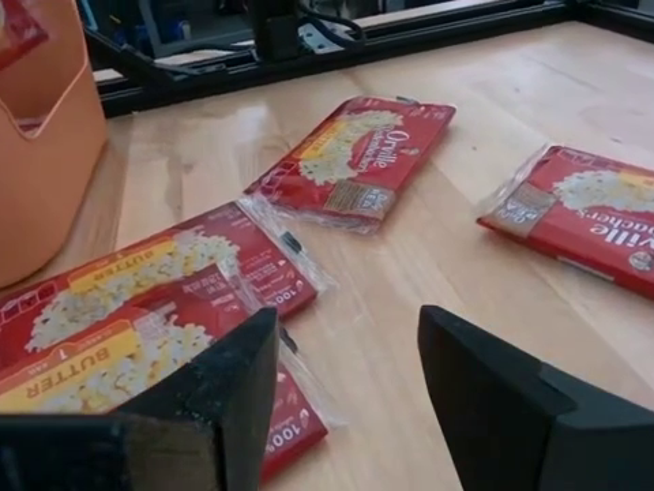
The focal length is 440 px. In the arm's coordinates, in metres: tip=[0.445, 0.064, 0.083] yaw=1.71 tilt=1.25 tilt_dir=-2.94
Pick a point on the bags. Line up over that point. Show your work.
Bags: at (139, 295)
Going straight down, the gripper lands at: (373, 474)
Gap right in the picture ≈ -0.111 m
Gap up in the picture ≈ 0.090 m
Picture right, in the arm's axes = (cos(yaw), sin(yaw)) = (cos(1.71), sin(1.71)) = (-0.139, 0.990)
Picture up, in the arm's axes = (-sin(yaw), cos(yaw)) = (-0.990, -0.139)
Move = gap right × picture right + gap up × picture up = -0.111 × (-0.139, 0.990) + 0.090 × (-0.990, -0.139) = (-0.074, -0.122) m
Target = tip + move = (0.445, 0.064) + (-0.074, -0.122) = (0.371, -0.058) m
Length of the move = √((-0.074)² + (-0.122)²) = 0.143 m
Lined up before moving (within 0.02 m)? 0.143 ≥ 0.02, so no
